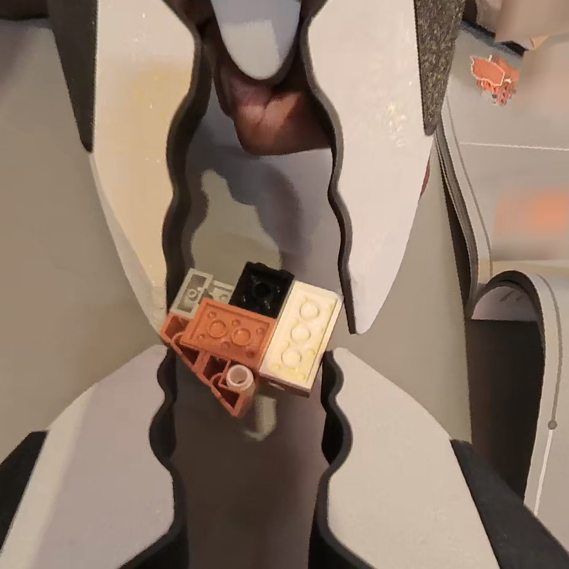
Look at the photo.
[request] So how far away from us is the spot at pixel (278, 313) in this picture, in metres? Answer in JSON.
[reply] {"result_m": 0.14}
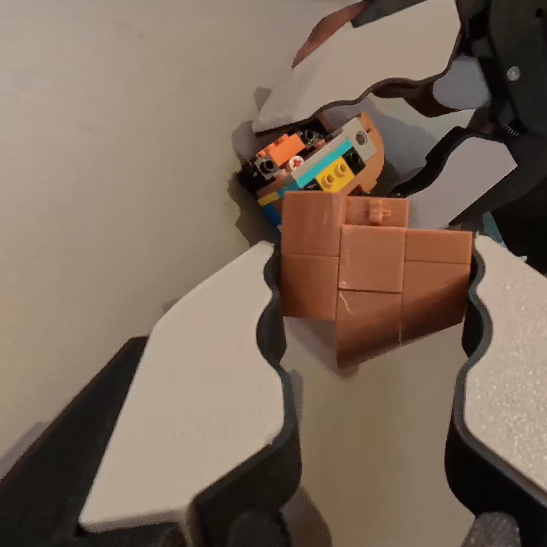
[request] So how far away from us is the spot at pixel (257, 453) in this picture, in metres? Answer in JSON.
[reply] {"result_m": 0.07}
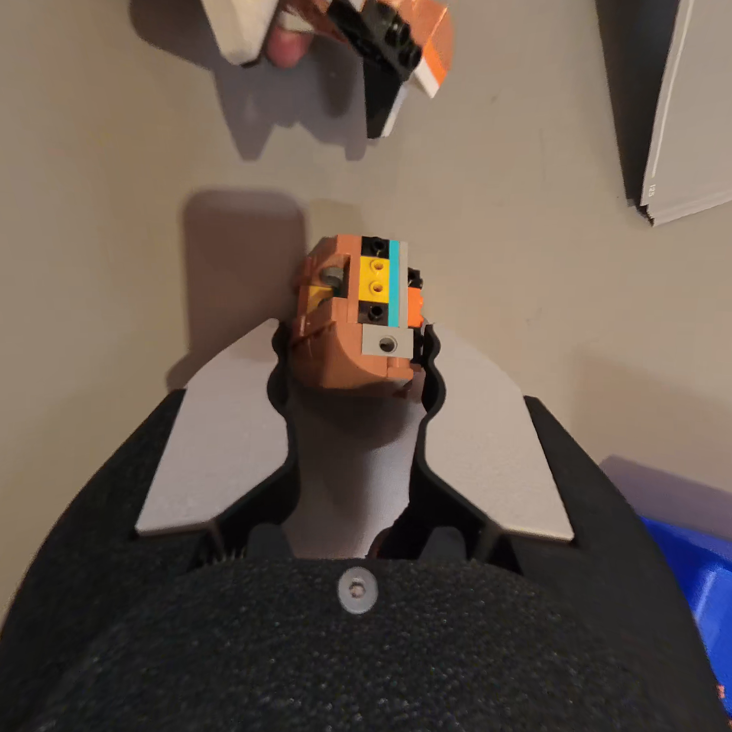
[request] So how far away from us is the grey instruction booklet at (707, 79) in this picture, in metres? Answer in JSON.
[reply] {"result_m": 0.14}
